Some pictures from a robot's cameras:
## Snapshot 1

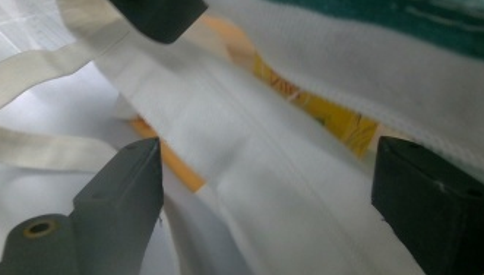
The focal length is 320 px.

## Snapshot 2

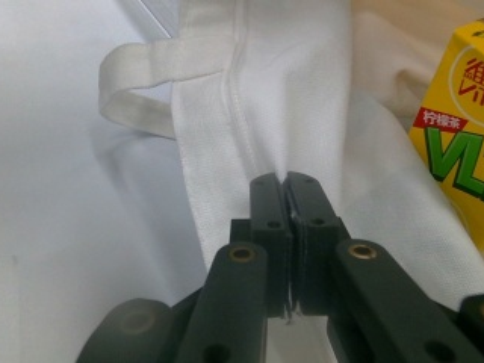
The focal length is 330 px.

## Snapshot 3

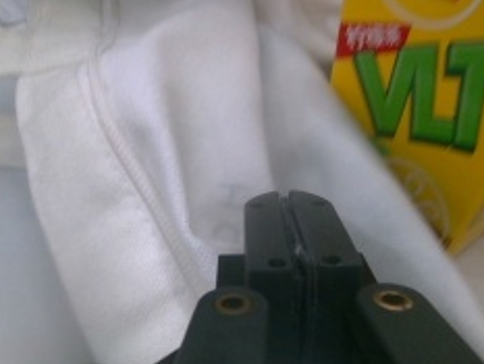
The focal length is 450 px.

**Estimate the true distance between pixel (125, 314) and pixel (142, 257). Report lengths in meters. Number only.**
0.019

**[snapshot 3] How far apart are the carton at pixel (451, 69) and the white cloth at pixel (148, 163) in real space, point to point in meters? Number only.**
0.101

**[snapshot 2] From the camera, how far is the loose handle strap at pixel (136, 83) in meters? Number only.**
0.192

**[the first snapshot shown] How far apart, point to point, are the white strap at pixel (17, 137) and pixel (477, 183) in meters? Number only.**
0.247

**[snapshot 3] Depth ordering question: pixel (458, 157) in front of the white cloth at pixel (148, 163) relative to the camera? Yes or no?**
yes

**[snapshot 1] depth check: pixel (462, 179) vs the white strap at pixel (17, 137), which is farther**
white strap at pixel (17, 137)

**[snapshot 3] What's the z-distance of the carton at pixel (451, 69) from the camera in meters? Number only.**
0.121

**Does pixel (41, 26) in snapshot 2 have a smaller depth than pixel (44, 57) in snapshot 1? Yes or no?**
no

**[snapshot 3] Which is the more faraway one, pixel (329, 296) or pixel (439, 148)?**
pixel (439, 148)

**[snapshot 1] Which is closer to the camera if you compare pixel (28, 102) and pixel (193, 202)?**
pixel (193, 202)

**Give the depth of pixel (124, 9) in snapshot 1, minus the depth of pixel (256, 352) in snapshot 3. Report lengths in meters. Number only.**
0.025

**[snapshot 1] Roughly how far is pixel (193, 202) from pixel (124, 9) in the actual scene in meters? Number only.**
0.148

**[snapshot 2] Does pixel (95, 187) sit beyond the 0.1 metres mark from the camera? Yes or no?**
yes

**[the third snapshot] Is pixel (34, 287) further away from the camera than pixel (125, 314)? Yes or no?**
yes

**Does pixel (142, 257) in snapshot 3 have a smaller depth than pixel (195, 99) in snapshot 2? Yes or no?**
yes

